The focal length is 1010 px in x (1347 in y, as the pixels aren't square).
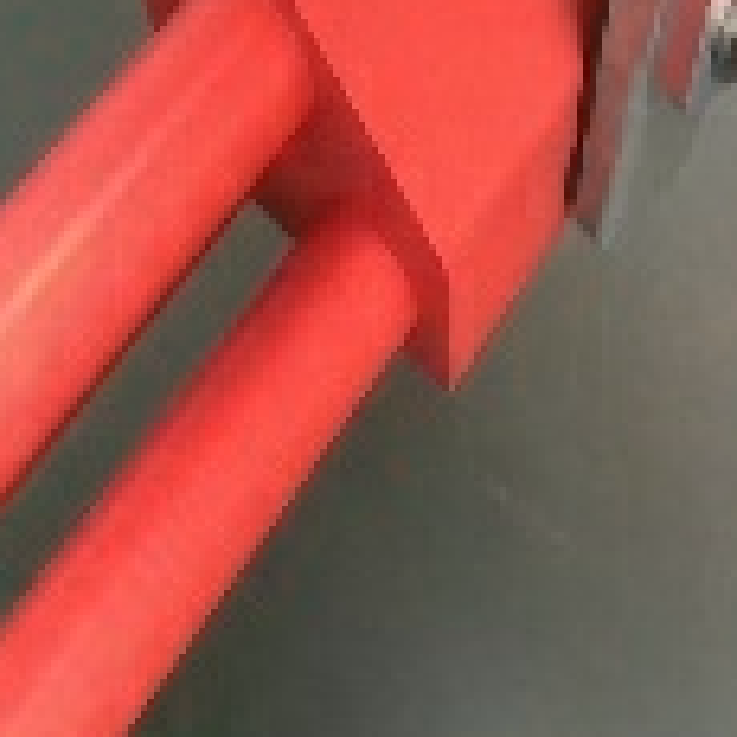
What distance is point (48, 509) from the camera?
7.33 inches

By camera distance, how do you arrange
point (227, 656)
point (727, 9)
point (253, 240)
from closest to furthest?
point (727, 9) → point (227, 656) → point (253, 240)

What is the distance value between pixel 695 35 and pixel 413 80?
1.27 inches

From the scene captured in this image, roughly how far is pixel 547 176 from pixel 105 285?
0.187 ft

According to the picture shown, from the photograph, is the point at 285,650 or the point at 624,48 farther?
the point at 285,650

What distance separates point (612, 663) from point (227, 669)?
67 millimetres

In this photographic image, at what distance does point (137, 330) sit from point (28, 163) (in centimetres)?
11.7

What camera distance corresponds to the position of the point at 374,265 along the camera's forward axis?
125 mm

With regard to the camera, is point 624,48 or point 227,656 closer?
point 624,48

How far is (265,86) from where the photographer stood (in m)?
0.112

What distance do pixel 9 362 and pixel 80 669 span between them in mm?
26

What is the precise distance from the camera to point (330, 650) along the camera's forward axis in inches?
7.02

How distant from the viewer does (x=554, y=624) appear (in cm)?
18.1

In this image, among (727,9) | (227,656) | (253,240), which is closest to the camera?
(727,9)

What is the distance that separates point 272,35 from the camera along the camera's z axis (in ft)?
0.367

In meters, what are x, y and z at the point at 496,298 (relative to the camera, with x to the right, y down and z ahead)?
(0.017, -0.007, 0.133)

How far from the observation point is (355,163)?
11.9cm

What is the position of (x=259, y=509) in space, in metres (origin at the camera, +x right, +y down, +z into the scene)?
(-0.013, 0.012, 0.119)

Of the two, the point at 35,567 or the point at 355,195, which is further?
the point at 35,567

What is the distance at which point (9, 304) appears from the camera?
0.337ft

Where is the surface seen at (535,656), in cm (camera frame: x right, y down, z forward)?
(2.9, 3.7, 17.9)

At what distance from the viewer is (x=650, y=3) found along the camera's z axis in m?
0.107

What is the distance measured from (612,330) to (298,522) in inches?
2.75
